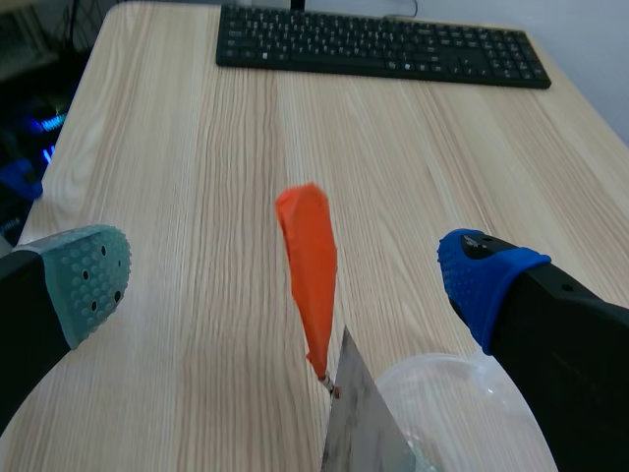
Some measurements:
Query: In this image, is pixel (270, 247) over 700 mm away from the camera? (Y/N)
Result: N
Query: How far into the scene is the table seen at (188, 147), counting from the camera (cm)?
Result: 35.9 cm from the camera.
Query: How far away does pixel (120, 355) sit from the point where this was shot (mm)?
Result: Depth: 243 mm.
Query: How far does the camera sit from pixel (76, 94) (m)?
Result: It's about 0.384 m away.
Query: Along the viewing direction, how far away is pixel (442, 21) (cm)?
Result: Estimated at 64.8 cm.
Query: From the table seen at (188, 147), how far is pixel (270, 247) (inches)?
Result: approx 5.3 in
